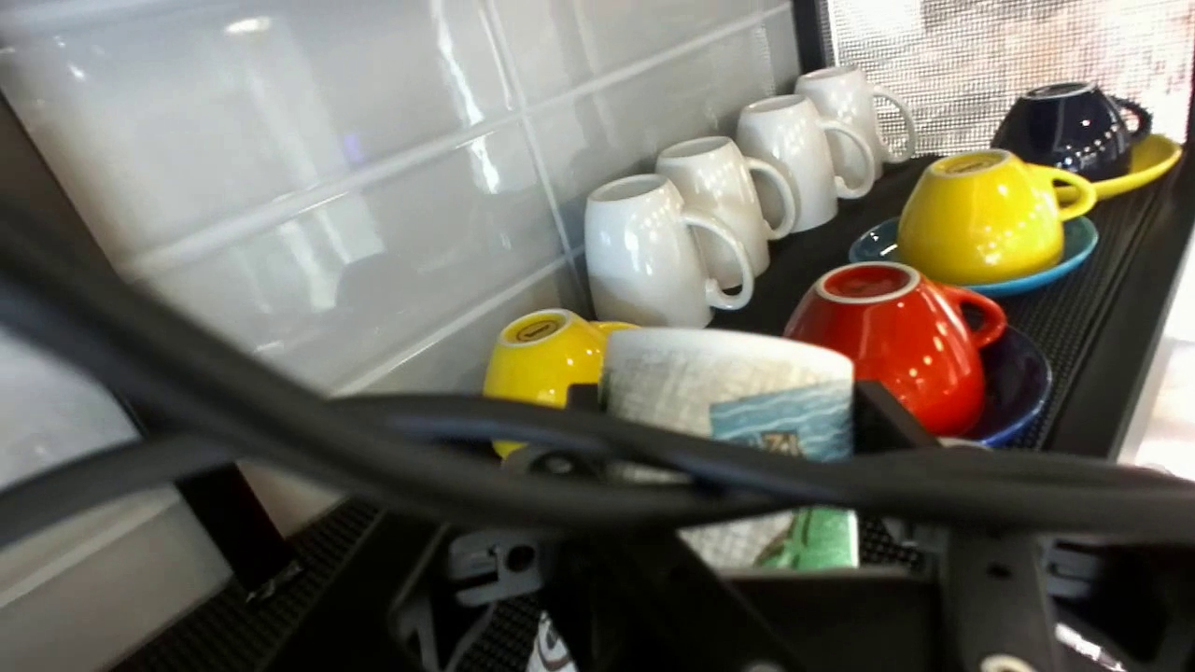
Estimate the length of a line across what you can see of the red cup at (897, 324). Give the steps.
True span ≈ 8.3 cm
Edge pixels: (823, 275), (984, 381)
Apparent span = sqrt((984 - 823)^2 + (381 - 275)^2) = 193 px
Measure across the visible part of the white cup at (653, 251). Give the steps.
True span ≈ 10.5 cm
Edge pixels: (586, 251), (745, 251)
Apparent span = 745 - 586 = 159 px
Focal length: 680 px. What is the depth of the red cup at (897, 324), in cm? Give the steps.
Distance from the camera = focal length * true span / apparent span = 680 * 8.3 / 193 = 29.2 cm
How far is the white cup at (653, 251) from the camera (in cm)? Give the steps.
Distance from the camera = focal length * true span / apparent span = 680 * 10.5 / 159 = 44.9 cm
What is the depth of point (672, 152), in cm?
52.4
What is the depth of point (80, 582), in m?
0.31
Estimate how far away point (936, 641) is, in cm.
8.2
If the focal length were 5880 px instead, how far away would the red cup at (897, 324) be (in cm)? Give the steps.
Distance from the camera = focal length * true span / apparent span = 5880 * 8.3 / 193 = 252.9 cm
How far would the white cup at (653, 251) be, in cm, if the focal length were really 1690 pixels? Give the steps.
Distance from the camera = focal length * true span / apparent span = 1690 * 10.5 / 159 = 111.6 cm
